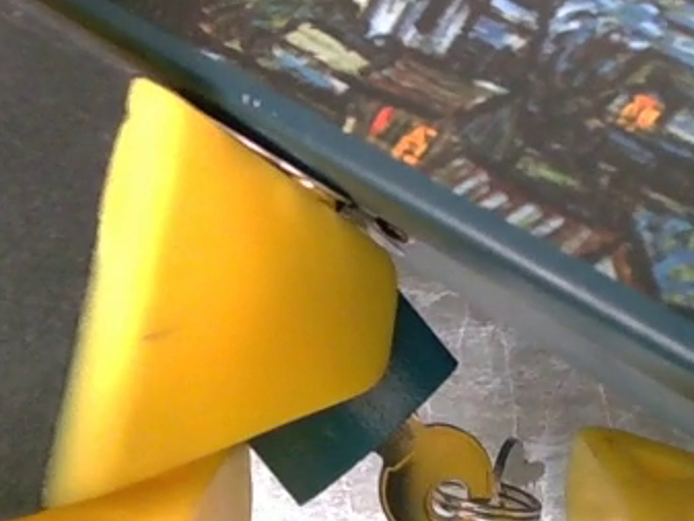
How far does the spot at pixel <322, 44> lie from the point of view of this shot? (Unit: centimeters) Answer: 7.2 cm
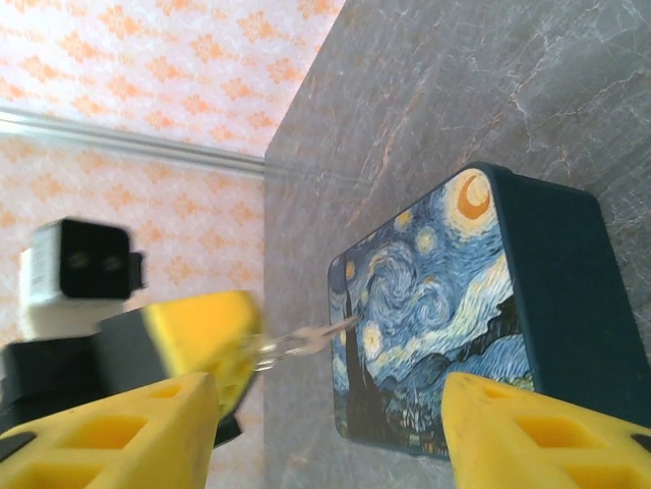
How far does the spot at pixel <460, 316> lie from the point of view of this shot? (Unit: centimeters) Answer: 17.9 cm
